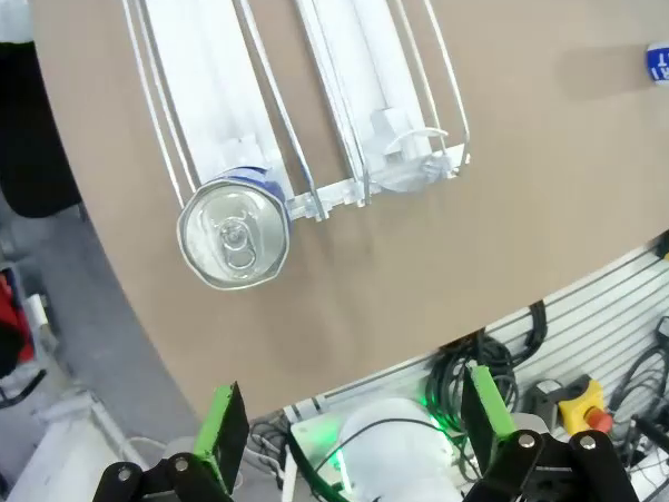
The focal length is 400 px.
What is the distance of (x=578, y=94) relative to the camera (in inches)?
12.88

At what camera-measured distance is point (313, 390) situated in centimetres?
36.4

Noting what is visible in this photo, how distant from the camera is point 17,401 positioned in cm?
106.7

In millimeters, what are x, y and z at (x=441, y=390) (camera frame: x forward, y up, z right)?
(520, -191, 148)

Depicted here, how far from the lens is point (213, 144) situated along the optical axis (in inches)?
11.43

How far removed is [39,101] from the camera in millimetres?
672

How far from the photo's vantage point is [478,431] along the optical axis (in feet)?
0.39

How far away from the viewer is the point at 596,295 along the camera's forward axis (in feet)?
1.82

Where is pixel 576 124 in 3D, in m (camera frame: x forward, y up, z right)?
(0.335, 0.129, 0.236)

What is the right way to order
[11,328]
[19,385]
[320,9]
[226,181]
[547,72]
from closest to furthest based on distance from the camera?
[226,181] → [320,9] → [547,72] → [11,328] → [19,385]

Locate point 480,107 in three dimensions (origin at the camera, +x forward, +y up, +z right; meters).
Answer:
(0.319, 0.126, 0.125)

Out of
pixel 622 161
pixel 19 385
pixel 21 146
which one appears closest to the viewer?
pixel 622 161

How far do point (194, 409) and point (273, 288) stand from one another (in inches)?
5.83

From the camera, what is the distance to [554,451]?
8.8 cm

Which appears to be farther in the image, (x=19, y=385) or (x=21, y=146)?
(x=19, y=385)

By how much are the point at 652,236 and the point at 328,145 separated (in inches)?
15.95

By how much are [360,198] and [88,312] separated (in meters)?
1.27

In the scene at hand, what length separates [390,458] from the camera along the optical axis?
0.44 metres

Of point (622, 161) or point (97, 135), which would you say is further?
point (622, 161)

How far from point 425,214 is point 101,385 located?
143.6 centimetres

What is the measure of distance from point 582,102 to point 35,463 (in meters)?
1.78

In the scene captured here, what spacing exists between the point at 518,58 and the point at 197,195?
0.31 meters

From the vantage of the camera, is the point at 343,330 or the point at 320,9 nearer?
the point at 320,9
